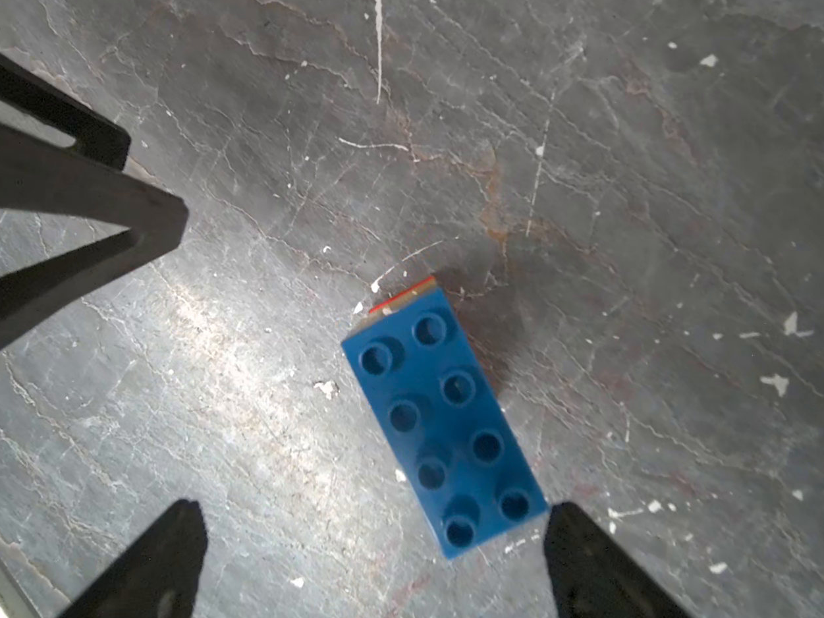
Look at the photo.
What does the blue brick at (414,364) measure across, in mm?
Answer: 31
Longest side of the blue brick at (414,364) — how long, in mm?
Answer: 63
